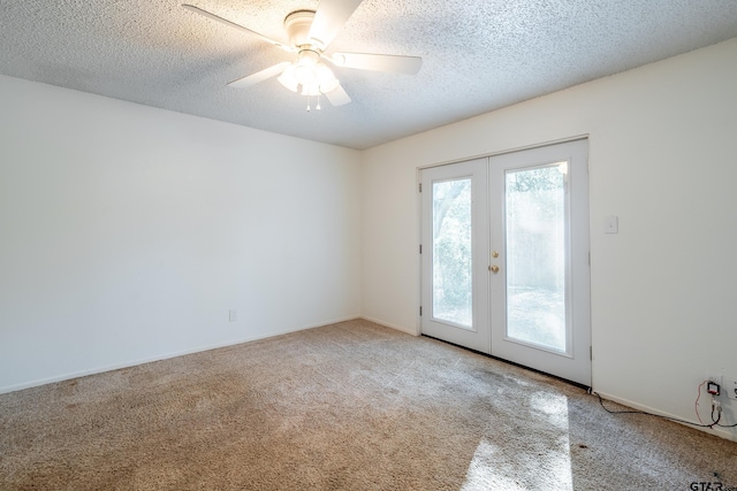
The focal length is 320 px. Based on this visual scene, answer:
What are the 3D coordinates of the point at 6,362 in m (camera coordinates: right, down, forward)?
(-2.81, 0.91, 2.47)

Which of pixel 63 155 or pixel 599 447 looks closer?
pixel 599 447

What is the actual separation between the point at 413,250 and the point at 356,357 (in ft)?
4.84

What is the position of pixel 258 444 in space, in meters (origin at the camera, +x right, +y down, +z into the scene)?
(-0.65, 1.18, 1.88)

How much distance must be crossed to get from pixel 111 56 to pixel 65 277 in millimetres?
1826

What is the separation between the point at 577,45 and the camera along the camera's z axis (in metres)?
2.02

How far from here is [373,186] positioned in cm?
452

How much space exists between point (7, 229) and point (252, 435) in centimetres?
251

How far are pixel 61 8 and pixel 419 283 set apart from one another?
3.63 metres

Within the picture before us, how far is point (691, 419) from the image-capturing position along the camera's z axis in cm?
205

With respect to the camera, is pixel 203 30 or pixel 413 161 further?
pixel 413 161

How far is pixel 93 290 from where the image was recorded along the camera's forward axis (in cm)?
280

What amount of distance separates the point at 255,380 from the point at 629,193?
10.7 feet

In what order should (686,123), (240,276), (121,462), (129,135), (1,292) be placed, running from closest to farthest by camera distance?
(121,462) < (686,123) < (1,292) < (129,135) < (240,276)

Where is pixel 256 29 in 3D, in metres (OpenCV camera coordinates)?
(-0.67, -1.30, 1.91)

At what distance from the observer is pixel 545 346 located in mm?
2818

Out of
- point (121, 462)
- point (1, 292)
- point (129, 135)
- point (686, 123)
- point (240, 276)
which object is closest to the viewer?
point (121, 462)

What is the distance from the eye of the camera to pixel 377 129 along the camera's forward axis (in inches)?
145

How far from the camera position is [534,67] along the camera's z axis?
7.52 feet

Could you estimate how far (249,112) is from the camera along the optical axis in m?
3.20

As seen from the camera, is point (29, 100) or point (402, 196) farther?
point (402, 196)

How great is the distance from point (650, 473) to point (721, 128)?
2056 mm

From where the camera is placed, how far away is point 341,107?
9.91 feet
